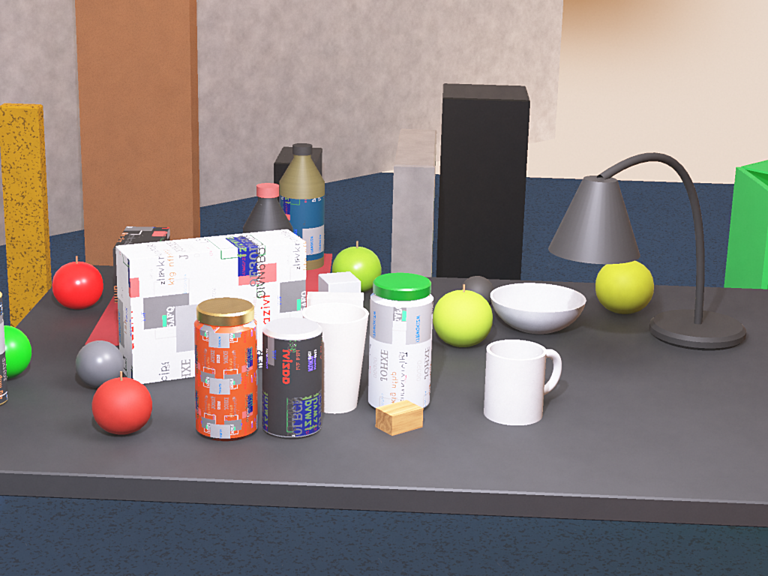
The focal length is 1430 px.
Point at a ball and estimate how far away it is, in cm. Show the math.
Position in the image: (99, 363)
Edge pixels: (77, 373), (120, 352)
Size in pixels = sqrt((120 - 77)^2 + (373 - 352)^2) = 48 px
True size ≈ 5.6 cm
Distance = focal length * true size / size in pixels = 1430 * 5.6 / 48 = 166.8 cm
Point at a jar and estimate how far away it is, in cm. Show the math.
Position in the image: (400, 340)
Edge pixels: (399, 400), (402, 273)
Size in pixels = sqrt((402 - 399)^2 + (400 - 273)^2) = 127 px
True size ≈ 14.6 cm
Distance = focal length * true size / size in pixels = 1430 * 14.6 / 127 = 164.4 cm
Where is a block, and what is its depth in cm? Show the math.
Position in the image: (399, 417)
Edge pixels: (376, 423), (422, 411)
Size in pixels = sqrt((422 - 376)^2 + (423 - 411)^2) = 48 px
True size ≈ 5.4 cm
Distance = focal length * true size / size in pixels = 1430 * 5.4 / 48 = 160.9 cm
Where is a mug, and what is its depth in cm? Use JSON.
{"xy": [517, 381], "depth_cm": 160.9}
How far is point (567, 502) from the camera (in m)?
1.459
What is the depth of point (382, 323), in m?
1.613
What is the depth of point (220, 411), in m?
1.547
